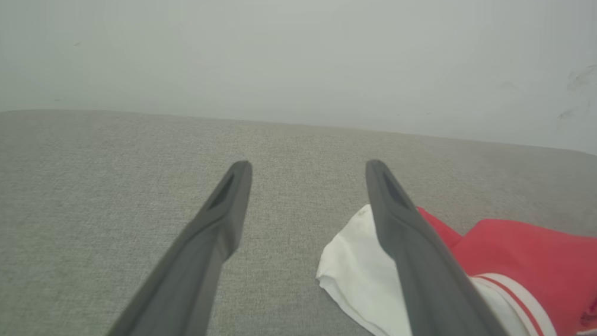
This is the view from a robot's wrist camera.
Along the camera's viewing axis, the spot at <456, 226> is 10.7 in out.
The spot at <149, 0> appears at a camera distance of 18.1 in.
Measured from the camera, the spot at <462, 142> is 17.6 in away.
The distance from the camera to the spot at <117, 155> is 12.1 in.
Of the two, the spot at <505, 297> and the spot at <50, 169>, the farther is the spot at <50, 169>.
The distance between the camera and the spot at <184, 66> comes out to 20.5 in.
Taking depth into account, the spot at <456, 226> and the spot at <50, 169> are 15.3 in apart.
